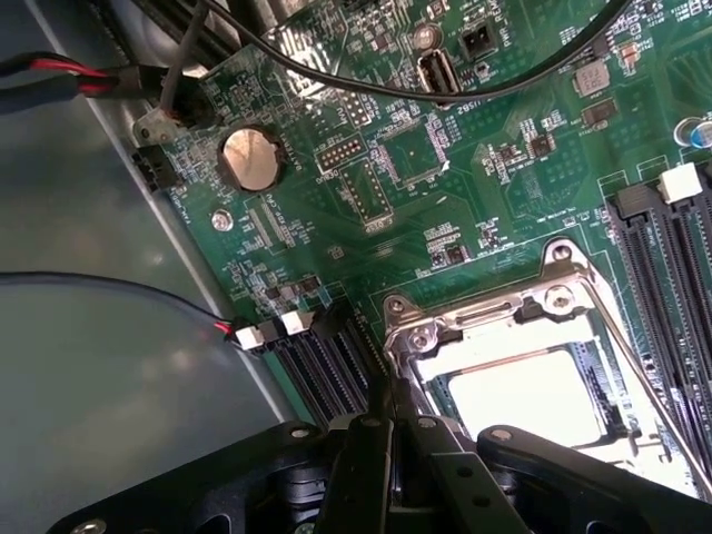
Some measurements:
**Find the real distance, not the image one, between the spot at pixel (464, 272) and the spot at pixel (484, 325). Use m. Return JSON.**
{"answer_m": 0.019}

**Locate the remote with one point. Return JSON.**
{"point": null}

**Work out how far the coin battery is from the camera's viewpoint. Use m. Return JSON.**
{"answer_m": 0.143}

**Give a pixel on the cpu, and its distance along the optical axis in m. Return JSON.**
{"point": [534, 389], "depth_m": 0.146}

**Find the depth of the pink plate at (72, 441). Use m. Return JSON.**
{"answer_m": null}

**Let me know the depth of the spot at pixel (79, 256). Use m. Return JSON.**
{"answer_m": 0.128}

